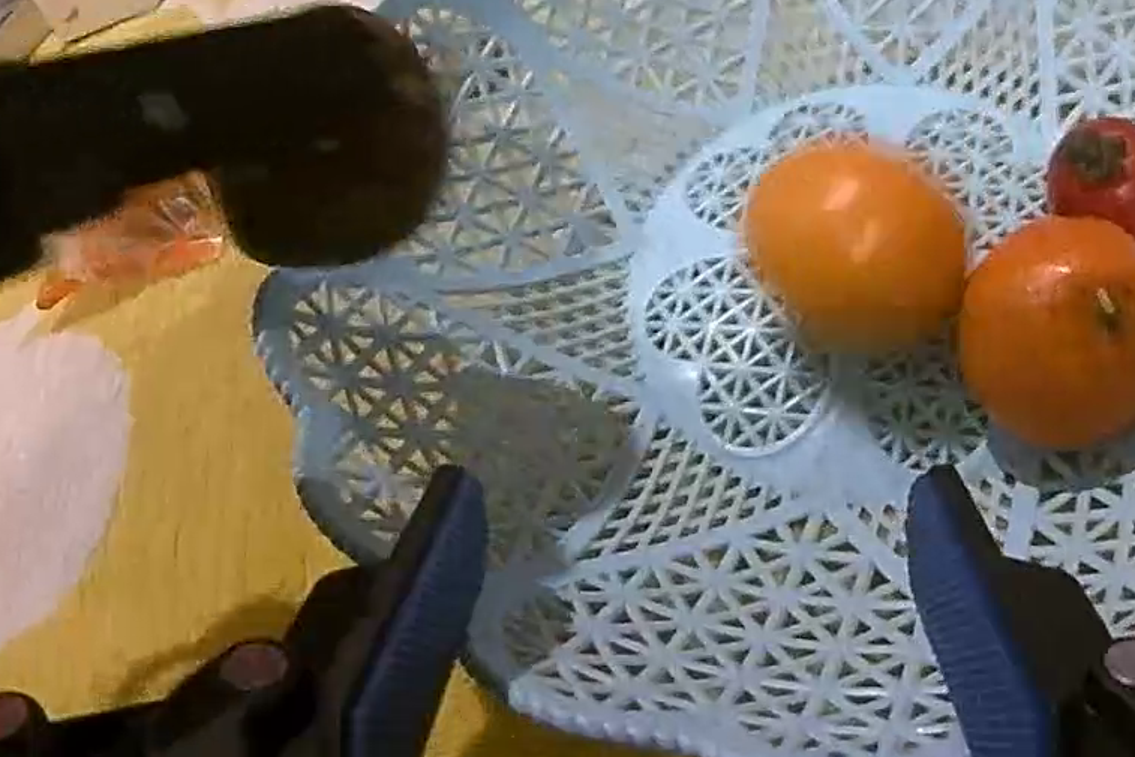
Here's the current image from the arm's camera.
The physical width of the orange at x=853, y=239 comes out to 35 mm.
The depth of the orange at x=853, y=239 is 154 mm.
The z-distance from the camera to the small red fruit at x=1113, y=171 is 163 mm.
